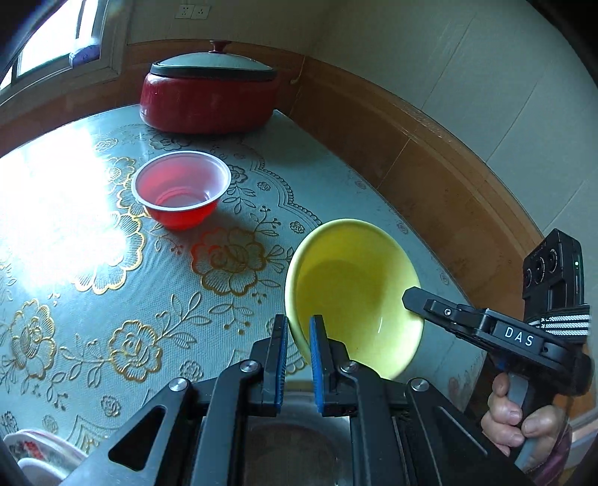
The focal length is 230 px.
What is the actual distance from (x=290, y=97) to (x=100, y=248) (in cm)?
160.7

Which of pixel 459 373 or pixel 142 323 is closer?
pixel 142 323

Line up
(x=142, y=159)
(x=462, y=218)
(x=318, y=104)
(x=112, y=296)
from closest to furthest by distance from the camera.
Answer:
(x=112, y=296), (x=142, y=159), (x=462, y=218), (x=318, y=104)

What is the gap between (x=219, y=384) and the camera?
0.067 meters

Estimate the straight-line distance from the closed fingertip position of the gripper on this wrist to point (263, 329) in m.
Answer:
0.083

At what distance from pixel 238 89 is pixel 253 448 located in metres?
0.509

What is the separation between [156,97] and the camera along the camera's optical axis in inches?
11.47

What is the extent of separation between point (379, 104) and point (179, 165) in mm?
1137

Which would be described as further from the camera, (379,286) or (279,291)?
(279,291)

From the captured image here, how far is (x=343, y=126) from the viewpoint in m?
1.162

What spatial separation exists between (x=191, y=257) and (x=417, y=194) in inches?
42.90

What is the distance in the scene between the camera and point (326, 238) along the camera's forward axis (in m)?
0.159

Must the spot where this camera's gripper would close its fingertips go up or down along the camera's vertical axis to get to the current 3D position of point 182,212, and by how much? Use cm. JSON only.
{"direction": "up", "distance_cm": 8.1}

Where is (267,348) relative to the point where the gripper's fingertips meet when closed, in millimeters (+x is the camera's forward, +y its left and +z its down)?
(-39, 12, 2)

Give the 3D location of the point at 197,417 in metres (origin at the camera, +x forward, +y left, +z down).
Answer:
(0.063, 0.036, 0.056)

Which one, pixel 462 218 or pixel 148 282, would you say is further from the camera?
pixel 462 218

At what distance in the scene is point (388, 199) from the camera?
113.6 centimetres

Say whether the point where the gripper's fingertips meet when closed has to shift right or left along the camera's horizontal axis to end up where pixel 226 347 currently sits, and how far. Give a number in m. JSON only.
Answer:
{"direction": "left", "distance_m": 0.060}

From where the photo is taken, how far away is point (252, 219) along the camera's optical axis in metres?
0.279

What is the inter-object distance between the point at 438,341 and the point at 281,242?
246mm

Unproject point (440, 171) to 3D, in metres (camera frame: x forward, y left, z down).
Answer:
(0.841, -0.652, -0.406)

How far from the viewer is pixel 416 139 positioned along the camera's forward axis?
87.6 centimetres

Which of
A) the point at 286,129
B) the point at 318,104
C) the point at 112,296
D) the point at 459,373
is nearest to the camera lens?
the point at 112,296

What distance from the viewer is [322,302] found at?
171 millimetres

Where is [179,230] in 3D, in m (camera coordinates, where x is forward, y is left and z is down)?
(0.232, 0.131, -0.034)

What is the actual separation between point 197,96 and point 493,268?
47.16 inches

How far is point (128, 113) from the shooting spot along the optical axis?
368mm
